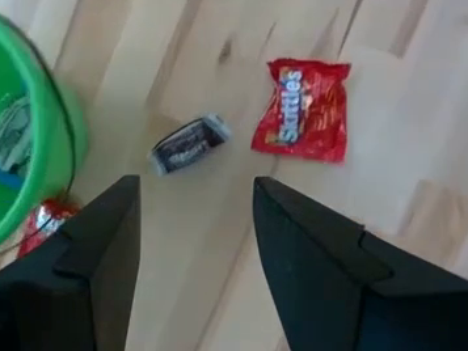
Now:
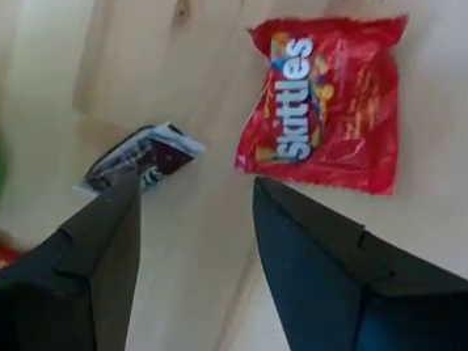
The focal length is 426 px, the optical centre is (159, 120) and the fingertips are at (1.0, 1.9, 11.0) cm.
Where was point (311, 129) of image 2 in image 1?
[299, 122]
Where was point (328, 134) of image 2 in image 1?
[308, 125]
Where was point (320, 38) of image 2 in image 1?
[306, 71]
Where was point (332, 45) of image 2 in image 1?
[312, 75]
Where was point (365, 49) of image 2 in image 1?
[329, 79]
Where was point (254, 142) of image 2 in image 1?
[266, 128]
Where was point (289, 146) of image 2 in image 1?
[286, 132]
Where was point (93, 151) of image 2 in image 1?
[157, 135]
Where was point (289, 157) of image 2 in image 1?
[285, 140]
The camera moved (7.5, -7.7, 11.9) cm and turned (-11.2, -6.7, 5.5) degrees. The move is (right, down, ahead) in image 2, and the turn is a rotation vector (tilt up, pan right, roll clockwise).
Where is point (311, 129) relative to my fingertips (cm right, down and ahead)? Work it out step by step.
Match in image 1: (299, 122)
Lens distortion: small
Corrected for the turn = (299, 122) rotated by (11.2, 6.7, -5.5) degrees = (356, 19)
Parallax in y = 19 - 129 = -110 px
Pixels from centre = 19 - 120 = -101 px
Depth = (focal length * move down - pixels from centre * move ahead) / parallax = (426 * (-7.7) - (-101) * 11.9) / (-110) = (-3280.2 - (-1201.9)) / (-110) = -2078.3 / (-110) = 18.9 cm
Right of the camera = (x - centre x) * depth / focal length = (311 - 159) * 18.9 / 426 = 6.7 cm
Down from the camera = (y - centre y) * depth / focal length = (129 - 120) * 18.9 / 426 = 0.4 cm
From the fingertips = (right, down, depth) - fingertips = (6.7, 0.4, 18.9) - (1.0, 1.9, 11.0) = (5.7, -1.5, 7.9) cm
Is that point where the fingertips would close? no
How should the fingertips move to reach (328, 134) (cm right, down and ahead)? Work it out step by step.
Match in image 1: (308, 125)
Lens distortion: small
Corrected for the turn = (308, 125) rotated by (11.2, 6.7, -5.5) degrees = (366, 21)
Parallax in y = 21 - 134 = -113 px
Pixels from centre = 21 - 120 = -99 px
Depth = (focal length * move down - pixels from centre * move ahead) / parallax = (426 * (-7.7) - (-99) * 11.9) / (-113) = (-3280.2 - (-1178.1)) / (-113) = -2102.1 / (-113) = 18.6 cm
Right of the camera = (x - centre x) * depth / focal length = (328 - 159) * 18.6 / 426 = 7.4 cm
Down from the camera = (y - centre y) * depth / focal length = (134 - 120) * 18.6 / 426 = 0.6 cm
From the fingertips = (right, down, depth) - fingertips = (7.4, 0.6, 18.6) - (1.0, 1.9, 11.0) = (6.4, -1.3, 7.6) cm
Is that point where the fingertips would close? no
